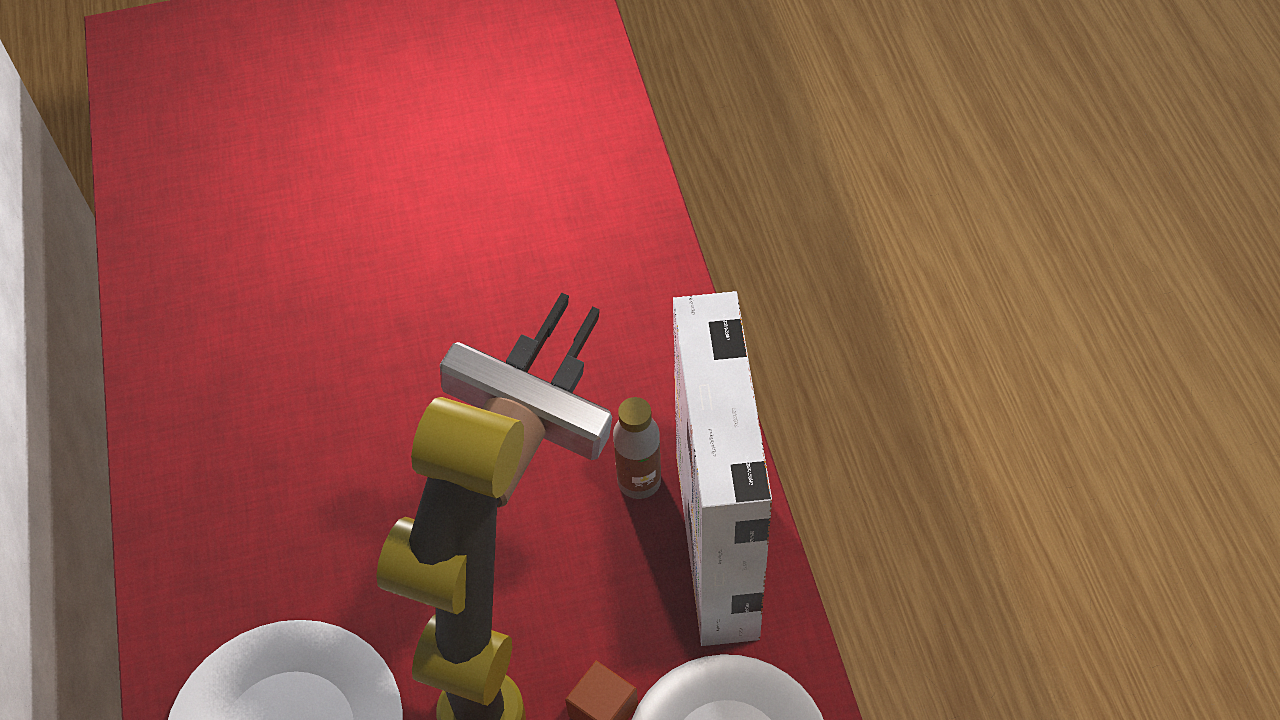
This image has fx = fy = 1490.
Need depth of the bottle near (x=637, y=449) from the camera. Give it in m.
1.38 metres

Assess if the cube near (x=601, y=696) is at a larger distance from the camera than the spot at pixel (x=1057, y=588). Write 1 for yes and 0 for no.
0

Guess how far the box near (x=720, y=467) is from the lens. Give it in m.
1.16 metres

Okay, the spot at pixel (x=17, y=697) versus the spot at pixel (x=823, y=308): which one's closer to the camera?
the spot at pixel (x=17, y=697)

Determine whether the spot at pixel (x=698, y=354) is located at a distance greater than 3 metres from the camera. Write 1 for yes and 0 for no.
0

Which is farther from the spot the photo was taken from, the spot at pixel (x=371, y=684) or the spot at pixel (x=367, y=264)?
the spot at pixel (x=367, y=264)

